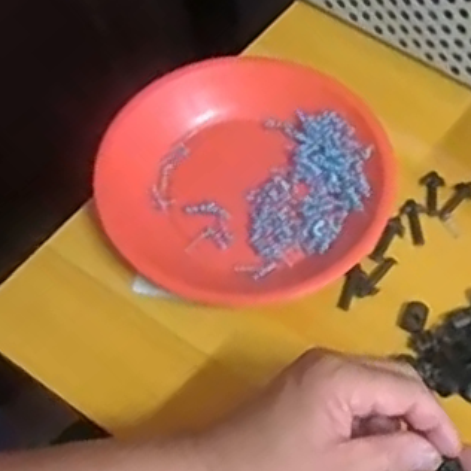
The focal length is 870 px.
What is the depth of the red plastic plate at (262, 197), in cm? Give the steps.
Opposite edges: (91, 181), (396, 181)
Physical size ≈ 20.5 cm
Size in the image = 396 - 91 = 305 px
Distance = focal length * physical size / size in the image = 870 * 20.5 / 305 = 58.5 cm
